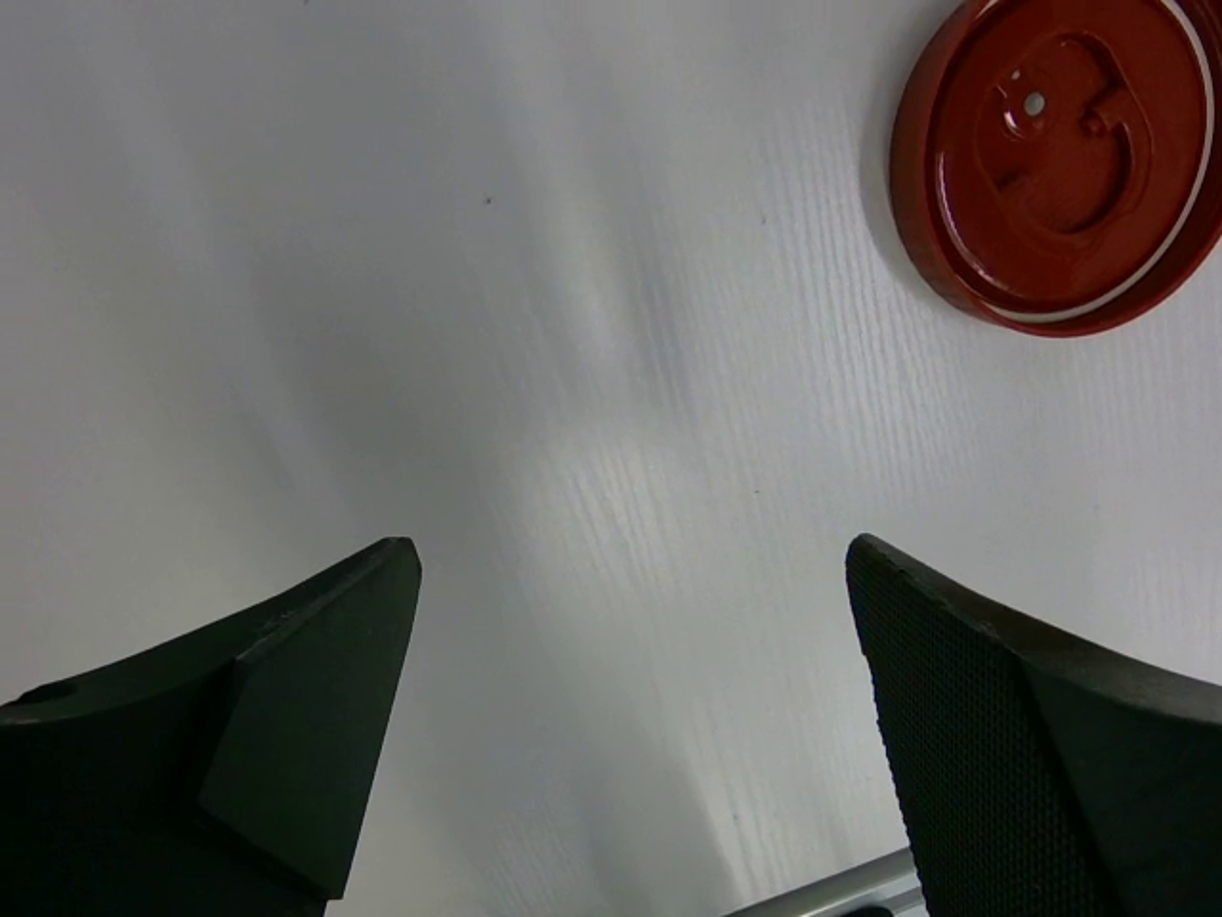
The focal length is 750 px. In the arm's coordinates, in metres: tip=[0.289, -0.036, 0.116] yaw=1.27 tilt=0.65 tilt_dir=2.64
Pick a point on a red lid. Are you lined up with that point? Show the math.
Red lid: at (1058, 157)
Where the gripper would land if it went straight down: (583, 447)
Error right in the image ≈ 0.157 m
Error up in the image ≈ 0.093 m
Image right, in the arm's axes = (cos(yaw), sin(yaw)) = (cos(1.27), sin(1.27)) = (0.296, 0.955)
Image up, in the arm's axes = (-sin(yaw), cos(yaw)) = (-0.955, 0.296)
Move = error right * image right + error up * image up = 0.157 * (0.296, 0.955) + 0.093 * (-0.955, 0.296) = (-0.042, 0.177) m
Target = tip + move = (0.289, -0.036) + (-0.042, 0.177) = (0.247, 0.141) m
Length of the move = sqrt((-0.042)^2 + 0.177^2) = 0.182 m
Lined up (within 0.02 m)? 0.182 >= 0.02, so no
